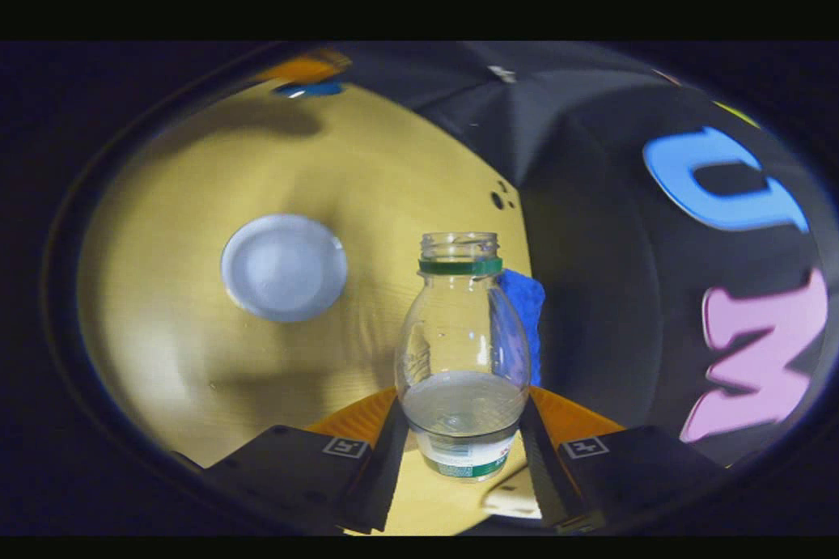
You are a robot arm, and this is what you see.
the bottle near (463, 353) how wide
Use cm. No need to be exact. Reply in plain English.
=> Something like 6 centimeters.
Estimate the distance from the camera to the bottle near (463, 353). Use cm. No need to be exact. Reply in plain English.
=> Approximately 10 centimeters.
